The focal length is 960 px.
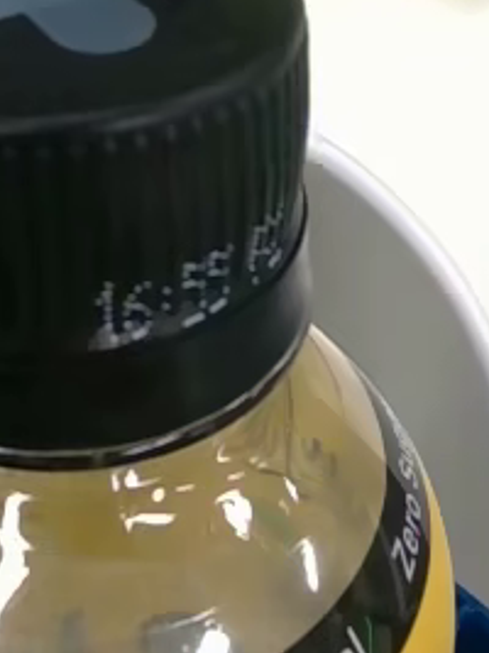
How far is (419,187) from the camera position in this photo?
1.536ft

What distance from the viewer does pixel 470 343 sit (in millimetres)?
240

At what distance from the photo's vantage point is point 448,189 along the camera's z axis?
18.51 inches

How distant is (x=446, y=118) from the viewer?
1.537 feet

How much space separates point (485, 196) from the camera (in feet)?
1.552
